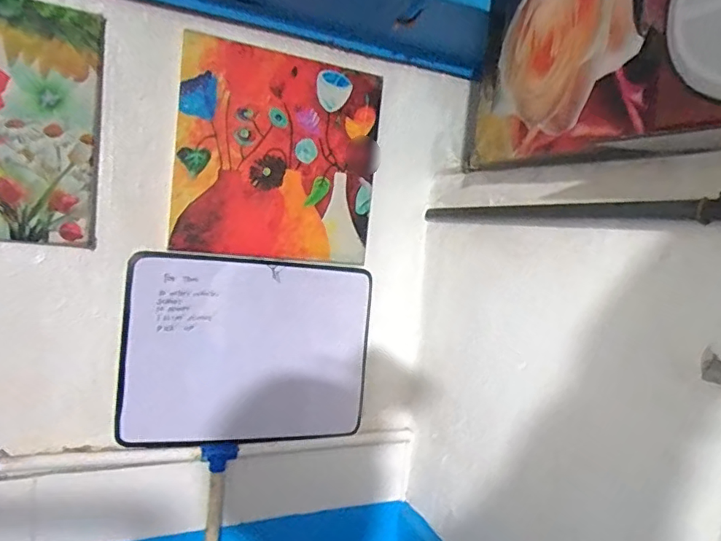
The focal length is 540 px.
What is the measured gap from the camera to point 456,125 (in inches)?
38.58

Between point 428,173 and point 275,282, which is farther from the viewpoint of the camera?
point 428,173

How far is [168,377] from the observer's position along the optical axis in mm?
839

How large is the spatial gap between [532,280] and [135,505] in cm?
68.7

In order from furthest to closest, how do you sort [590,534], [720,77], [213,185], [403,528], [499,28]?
[403,528] → [213,185] → [499,28] → [590,534] → [720,77]

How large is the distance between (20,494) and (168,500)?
0.201 m

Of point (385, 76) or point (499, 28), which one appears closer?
point (499, 28)

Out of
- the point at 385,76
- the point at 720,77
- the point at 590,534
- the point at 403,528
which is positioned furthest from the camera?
the point at 403,528

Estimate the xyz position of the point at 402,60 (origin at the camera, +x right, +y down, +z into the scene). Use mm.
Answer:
(70, -355, 911)

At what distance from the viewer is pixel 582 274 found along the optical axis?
2.208 ft

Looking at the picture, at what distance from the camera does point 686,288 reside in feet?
1.775

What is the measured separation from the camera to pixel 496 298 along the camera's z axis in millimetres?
822

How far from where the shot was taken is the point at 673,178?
21.73 inches

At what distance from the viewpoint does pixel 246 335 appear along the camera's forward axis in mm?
881

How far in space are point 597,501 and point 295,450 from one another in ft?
1.615

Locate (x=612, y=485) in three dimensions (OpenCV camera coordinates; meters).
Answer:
(0.290, 0.247, 0.614)

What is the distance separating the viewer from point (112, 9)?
76.9 cm

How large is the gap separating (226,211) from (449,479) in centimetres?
57.2

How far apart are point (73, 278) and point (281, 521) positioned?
52.9cm

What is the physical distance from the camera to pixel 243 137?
2.711 ft

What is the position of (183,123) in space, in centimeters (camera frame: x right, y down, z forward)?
(-25.7, -21.3, 78.7)

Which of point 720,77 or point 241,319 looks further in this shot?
point 241,319

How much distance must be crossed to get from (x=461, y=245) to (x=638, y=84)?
431mm
